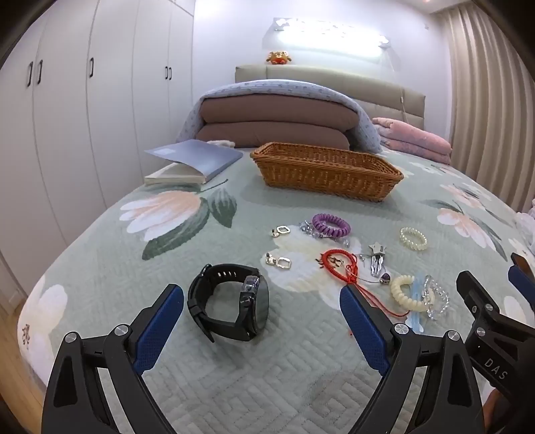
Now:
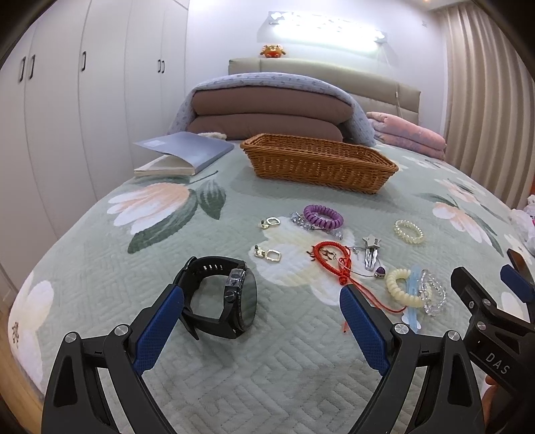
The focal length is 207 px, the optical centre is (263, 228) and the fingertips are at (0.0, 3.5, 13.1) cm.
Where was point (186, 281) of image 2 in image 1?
[201, 288]
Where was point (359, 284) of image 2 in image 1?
[365, 290]
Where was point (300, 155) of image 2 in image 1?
[309, 165]
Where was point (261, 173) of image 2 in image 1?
[271, 182]
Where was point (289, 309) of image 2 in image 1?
[299, 314]
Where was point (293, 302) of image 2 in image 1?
[302, 307]
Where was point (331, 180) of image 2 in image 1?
[339, 188]
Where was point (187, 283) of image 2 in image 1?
[202, 289]
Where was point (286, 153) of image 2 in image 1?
[295, 162]
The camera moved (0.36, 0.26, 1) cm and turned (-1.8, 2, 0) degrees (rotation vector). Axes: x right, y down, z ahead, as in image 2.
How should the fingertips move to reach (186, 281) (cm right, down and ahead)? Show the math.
In image 1: (201, 288)
Lens distortion: small
With the camera's turn undone = (201, 288) rotated by (1.8, -2, 0) degrees = (194, 282)
Shift in x = 194 - 186 = 8 px, too small to triangulate
Estimated depth ~ 15.1 cm
Right of the camera ~ -6.1 cm
Down from the camera ~ 4.2 cm
Offset = (right, down, depth) - fingertips = (-6.1, 4.2, 15.1) - (0.0, 3.5, 13.1) = (-6.1, 0.7, 2.0) cm
Between the fingers? no
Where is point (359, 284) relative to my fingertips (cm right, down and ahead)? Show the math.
In image 1: (365, 290)
Lens distortion: too large to triangulate
Estimated depth ~ 16.8 cm
Right of the camera ~ 8.7 cm
Down from the camera ~ 5.0 cm
Offset = (right, down, depth) - fingertips = (8.7, 5.0, 16.8) - (0.0, 3.5, 13.1) = (8.7, 1.5, 3.7) cm
Between the fingers? no
